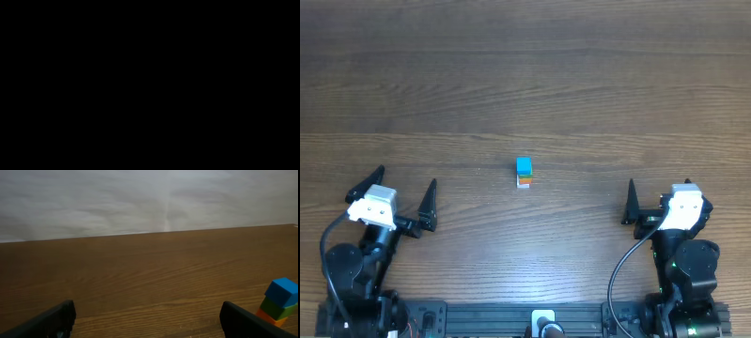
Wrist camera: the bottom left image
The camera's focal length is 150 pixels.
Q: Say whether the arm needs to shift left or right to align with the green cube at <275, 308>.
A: right
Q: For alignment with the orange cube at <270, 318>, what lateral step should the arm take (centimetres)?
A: 17.9 right
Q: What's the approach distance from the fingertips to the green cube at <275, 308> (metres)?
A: 0.098
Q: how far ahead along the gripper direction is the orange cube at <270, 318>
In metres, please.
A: 0.098
